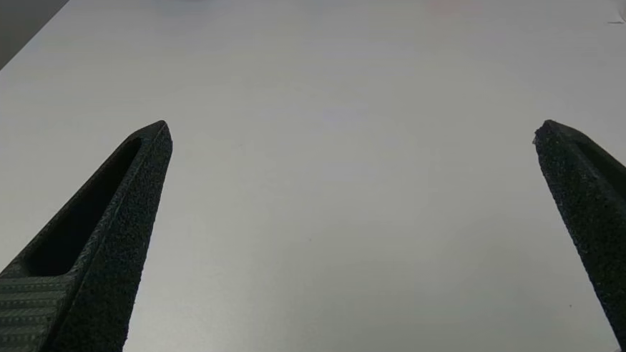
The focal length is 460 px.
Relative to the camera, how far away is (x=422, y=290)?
23.7 centimetres

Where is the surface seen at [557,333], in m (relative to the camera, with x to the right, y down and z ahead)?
(0.115, 0.074, 0.219)

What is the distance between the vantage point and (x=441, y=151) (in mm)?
308

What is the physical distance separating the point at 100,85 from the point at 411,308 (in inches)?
11.76

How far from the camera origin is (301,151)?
31.1cm

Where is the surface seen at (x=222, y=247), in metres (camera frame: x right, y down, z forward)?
(-0.050, 0.039, 0.258)

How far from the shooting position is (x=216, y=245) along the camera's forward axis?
259 millimetres

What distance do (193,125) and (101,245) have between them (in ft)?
0.855

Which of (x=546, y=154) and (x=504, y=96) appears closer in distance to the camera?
(x=546, y=154)

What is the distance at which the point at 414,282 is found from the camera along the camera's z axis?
0.240 m

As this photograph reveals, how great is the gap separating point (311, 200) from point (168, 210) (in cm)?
8.6

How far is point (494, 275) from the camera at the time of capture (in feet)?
0.792

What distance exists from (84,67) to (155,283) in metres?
0.240

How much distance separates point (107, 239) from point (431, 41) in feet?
1.253

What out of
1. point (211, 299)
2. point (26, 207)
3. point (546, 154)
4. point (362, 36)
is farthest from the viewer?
point (362, 36)

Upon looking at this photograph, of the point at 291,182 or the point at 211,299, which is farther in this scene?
the point at 291,182

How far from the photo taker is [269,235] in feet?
0.866

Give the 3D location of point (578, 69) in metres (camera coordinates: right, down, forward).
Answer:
(0.220, -0.088, 0.372)

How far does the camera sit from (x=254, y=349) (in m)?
0.218

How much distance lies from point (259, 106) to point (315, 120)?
0.153 ft

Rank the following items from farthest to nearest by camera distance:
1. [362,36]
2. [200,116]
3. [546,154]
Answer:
[362,36], [200,116], [546,154]

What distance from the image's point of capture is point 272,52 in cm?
40.2

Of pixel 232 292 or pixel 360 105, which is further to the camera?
pixel 360 105
